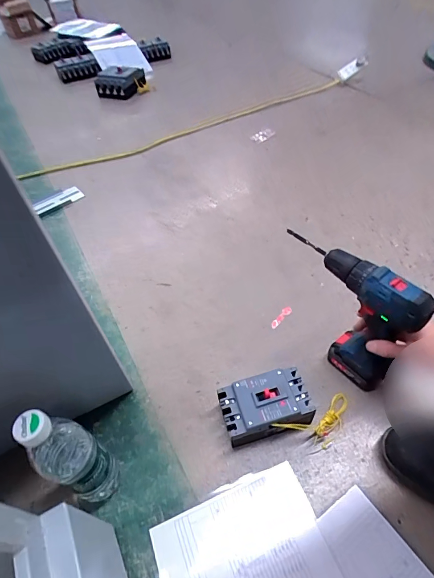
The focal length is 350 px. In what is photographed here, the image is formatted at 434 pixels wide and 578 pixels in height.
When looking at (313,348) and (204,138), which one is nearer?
(313,348)

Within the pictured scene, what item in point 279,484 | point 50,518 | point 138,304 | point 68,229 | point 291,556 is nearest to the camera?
point 50,518

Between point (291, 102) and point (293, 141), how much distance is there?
249 mm

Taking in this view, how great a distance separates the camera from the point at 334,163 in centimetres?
115.7

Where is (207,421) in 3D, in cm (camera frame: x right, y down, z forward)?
(-1.5, 21.4, 57.1)

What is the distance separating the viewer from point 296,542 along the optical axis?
0.460m

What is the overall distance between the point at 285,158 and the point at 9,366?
0.929 metres

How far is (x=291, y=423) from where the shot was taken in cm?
51.1

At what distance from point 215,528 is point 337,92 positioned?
1.342m

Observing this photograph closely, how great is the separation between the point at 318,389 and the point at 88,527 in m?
0.383

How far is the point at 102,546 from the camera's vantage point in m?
0.431

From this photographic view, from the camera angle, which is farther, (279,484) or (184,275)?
(184,275)

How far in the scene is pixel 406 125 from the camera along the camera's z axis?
4.212 feet

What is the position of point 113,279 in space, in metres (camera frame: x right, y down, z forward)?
(-0.226, -0.020, 0.775)

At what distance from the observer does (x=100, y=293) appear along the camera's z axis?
75.3 cm

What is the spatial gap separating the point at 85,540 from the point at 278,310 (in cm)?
47.1

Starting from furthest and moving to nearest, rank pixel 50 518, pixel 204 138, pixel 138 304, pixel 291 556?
1. pixel 204 138
2. pixel 138 304
3. pixel 291 556
4. pixel 50 518

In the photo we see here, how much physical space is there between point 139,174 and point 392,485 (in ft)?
3.086

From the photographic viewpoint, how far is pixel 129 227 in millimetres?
890

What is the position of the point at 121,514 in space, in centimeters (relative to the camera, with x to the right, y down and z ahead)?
(-13.3, 31.6, 49.7)

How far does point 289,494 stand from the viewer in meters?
0.496

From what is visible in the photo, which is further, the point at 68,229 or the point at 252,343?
the point at 68,229

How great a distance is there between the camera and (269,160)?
1.049 meters
